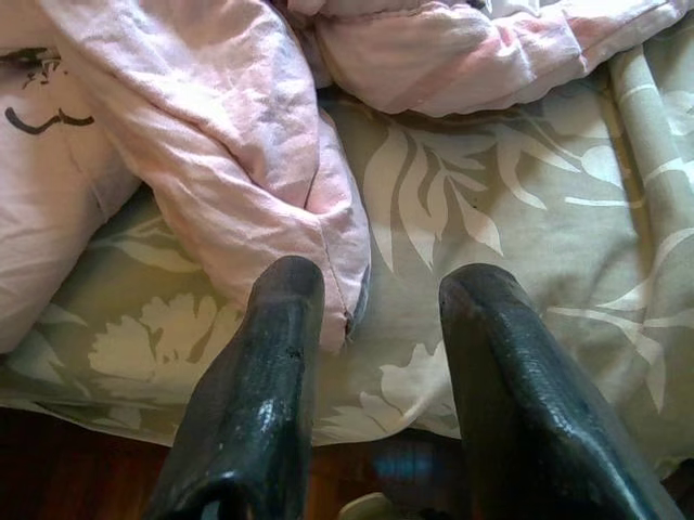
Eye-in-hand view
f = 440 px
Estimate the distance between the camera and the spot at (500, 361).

6.5 cm.

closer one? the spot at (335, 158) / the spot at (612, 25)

The spot at (335, 158).

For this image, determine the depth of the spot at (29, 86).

21.8 cm.

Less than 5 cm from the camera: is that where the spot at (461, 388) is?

No.

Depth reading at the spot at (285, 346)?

6.5 cm.

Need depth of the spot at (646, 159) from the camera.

23.5 cm.

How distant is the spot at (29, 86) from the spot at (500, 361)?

26.3 cm.

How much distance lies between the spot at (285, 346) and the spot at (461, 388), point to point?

4.1 cm.

